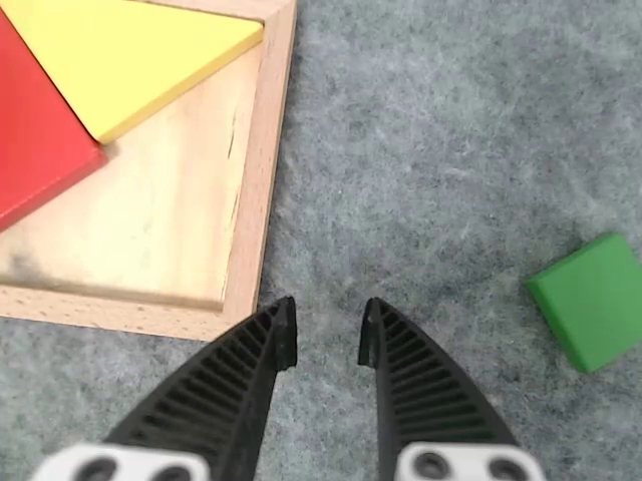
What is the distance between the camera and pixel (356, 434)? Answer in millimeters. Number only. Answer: 159
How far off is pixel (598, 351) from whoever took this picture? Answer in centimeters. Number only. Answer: 15.6
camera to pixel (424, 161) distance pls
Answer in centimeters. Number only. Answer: 16.9
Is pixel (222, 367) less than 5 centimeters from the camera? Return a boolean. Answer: false
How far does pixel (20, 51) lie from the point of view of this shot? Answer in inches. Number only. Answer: 6.2
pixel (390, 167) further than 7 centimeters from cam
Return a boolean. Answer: true
